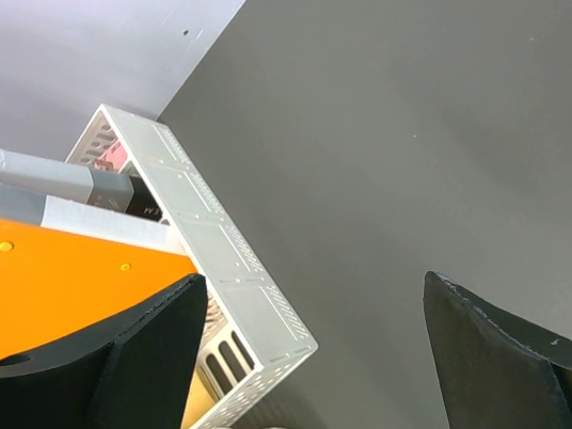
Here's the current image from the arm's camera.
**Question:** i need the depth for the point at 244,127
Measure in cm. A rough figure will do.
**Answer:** 46 centimetres.

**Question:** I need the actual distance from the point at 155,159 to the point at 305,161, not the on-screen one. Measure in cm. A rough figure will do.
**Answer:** 16 centimetres.

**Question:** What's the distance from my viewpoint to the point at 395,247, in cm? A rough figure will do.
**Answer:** 35 centimetres.

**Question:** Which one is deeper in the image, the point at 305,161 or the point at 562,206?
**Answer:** The point at 305,161.

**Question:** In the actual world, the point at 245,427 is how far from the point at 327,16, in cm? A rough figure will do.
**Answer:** 42 centimetres.

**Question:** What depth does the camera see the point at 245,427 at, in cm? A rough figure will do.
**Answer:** 42 centimetres.

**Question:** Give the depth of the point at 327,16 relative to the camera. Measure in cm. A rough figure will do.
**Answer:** 41 centimetres.

